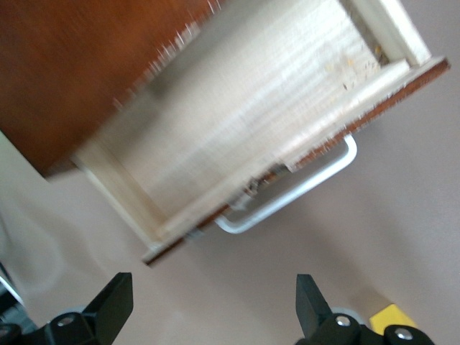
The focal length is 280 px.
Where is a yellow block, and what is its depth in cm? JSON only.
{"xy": [392, 315], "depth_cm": 44.7}
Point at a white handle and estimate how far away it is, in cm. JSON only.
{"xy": [329, 168], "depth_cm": 27.7}
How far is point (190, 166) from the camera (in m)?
0.330
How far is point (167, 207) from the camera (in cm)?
35.2
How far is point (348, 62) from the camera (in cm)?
27.3
